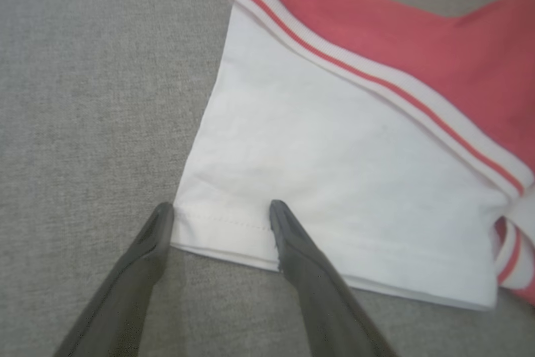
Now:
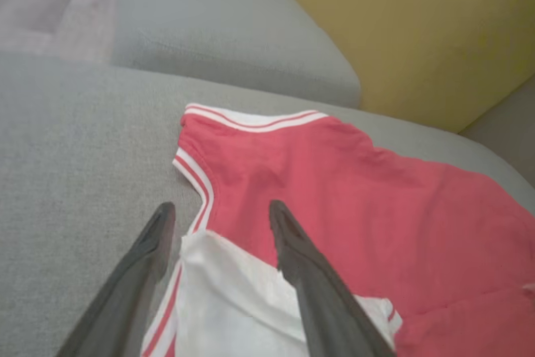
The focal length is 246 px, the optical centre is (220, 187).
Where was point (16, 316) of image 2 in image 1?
out of view
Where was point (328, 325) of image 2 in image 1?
on the gripper
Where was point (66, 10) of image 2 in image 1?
out of view
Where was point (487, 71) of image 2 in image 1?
out of view
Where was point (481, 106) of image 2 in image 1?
out of view
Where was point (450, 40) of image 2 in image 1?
out of view
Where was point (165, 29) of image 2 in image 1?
out of view
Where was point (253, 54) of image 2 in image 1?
out of view
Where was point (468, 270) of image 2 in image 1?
out of view
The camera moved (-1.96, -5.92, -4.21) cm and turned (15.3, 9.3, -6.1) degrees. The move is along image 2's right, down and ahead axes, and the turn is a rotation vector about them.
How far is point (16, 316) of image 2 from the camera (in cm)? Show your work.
Match in image 1: out of view, so can't triangulate
Depth by eye ~ 11.9 cm
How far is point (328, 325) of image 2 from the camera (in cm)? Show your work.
Match in image 1: it moves with the camera, so can't triangulate
Depth by eye ~ 5.9 cm
